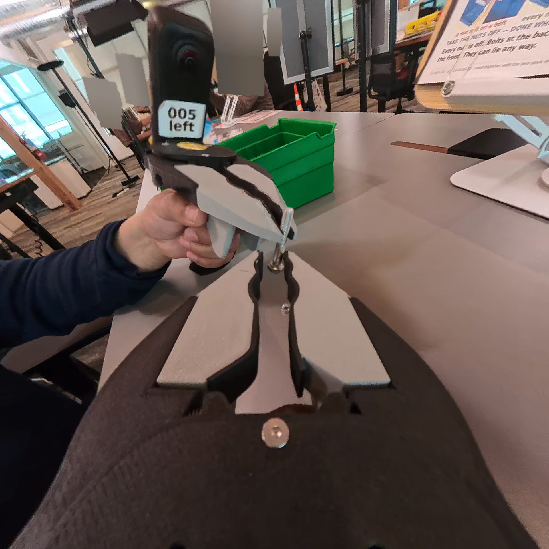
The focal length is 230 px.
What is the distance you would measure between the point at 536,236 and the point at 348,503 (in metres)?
0.31

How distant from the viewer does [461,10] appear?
239 millimetres

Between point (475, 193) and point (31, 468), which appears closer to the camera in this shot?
point (31, 468)

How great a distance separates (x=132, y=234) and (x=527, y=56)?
0.39 m

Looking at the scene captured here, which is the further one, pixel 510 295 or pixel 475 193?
pixel 475 193

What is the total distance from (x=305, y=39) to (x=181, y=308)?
1364mm

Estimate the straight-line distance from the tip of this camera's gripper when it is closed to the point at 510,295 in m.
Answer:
0.20

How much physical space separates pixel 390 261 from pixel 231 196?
188mm

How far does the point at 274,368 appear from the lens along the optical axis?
19.9 cm

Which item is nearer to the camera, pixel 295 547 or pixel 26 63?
pixel 295 547

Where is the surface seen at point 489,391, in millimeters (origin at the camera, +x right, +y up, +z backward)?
(138, -75, -147)

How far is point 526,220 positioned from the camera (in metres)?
0.24

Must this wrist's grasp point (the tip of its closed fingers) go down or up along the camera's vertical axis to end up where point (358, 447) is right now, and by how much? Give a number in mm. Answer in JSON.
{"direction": "down", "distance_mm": 50}

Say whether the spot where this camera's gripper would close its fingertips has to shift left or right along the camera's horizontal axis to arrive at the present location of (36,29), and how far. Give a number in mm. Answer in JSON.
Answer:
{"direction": "left", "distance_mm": 4322}

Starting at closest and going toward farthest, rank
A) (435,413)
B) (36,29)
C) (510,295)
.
(435,413), (510,295), (36,29)

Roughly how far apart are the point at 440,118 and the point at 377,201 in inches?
14.50

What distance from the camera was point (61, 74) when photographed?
4.73 m

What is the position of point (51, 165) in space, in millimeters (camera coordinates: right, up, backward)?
(-4100, 2001, -4226)

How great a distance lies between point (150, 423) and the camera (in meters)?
0.05

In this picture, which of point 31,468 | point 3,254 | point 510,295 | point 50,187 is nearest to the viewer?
point 510,295

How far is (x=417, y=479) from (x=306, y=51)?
4.618 feet

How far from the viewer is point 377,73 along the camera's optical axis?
237.5cm

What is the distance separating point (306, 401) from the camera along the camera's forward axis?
173 millimetres

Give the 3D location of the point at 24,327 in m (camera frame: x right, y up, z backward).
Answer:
(-0.325, -0.069, -0.299)

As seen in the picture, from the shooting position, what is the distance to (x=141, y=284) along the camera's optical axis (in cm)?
29.8

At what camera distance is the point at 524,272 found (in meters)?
0.20

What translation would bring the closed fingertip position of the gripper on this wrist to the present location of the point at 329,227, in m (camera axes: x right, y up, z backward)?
(0.079, 0.052, -0.174)
